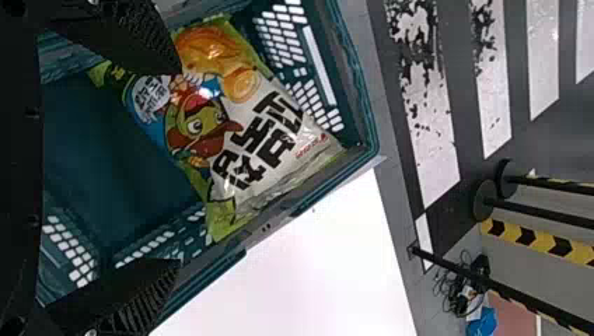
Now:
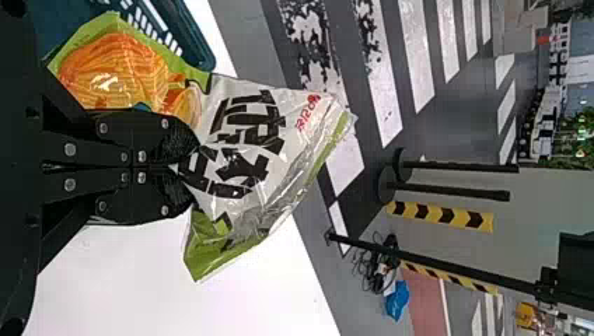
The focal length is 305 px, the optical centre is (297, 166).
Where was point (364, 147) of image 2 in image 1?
[463, 157]
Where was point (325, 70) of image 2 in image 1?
[428, 72]
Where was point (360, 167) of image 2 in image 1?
[456, 178]
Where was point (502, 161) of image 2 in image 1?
out of view
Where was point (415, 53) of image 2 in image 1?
[539, 49]
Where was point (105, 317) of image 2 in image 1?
out of view
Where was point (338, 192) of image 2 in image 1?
[427, 204]
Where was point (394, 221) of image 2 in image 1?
[488, 243]
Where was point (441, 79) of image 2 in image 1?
[571, 78]
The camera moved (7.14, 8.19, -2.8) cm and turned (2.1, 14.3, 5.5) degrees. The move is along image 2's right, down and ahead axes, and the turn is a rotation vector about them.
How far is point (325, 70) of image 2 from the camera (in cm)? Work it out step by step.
Same point in image 1: (428, 72)
Lens distortion: small
Corrected for the turn = (428, 72) rotated by (-2.1, -14.3, -5.5) degrees = (336, 82)
Parallax in y = 82 − 70 = 12 px
Pixels from centre = 82 − 166 = -84 px
Depth = (focal length × move down − pixels from centre × move ahead) / parallax = (305 × 8.19 − (-84) × (-2.8)) / 12 = (2497.95 − 235.2) / 12 = 2262.75 / 12 = 188.6 cm
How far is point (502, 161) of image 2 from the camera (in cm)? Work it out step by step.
Same point in image 1: out of view, so can't triangulate
Depth by eye ≈ 648.3 cm
